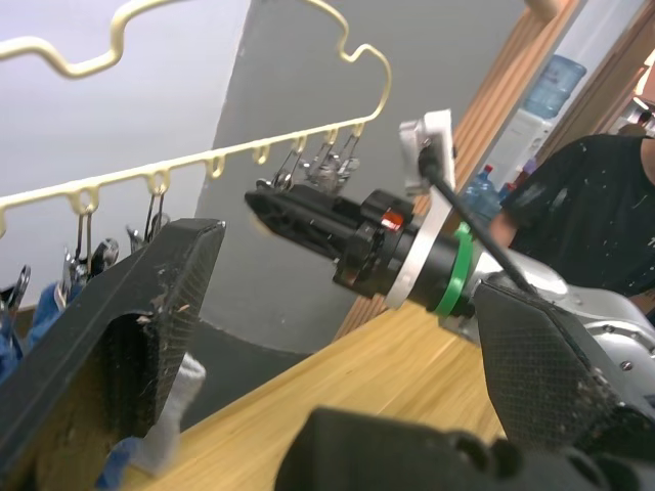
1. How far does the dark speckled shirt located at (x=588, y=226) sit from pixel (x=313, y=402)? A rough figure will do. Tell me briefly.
approx 759 mm
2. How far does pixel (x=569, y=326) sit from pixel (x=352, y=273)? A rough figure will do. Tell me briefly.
approx 165 mm
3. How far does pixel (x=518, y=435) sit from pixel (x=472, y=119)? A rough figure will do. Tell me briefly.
approx 664 mm
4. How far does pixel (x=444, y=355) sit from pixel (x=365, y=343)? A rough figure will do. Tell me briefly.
approx 105 mm
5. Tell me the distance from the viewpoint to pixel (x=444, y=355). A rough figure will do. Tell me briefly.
Its depth is about 513 mm.
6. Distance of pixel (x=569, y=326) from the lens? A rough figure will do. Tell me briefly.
77 mm, roughly.
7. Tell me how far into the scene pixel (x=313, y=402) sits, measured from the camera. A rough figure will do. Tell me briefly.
415 mm from the camera.
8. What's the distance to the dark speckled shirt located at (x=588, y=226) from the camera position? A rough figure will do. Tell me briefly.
That's 854 mm.
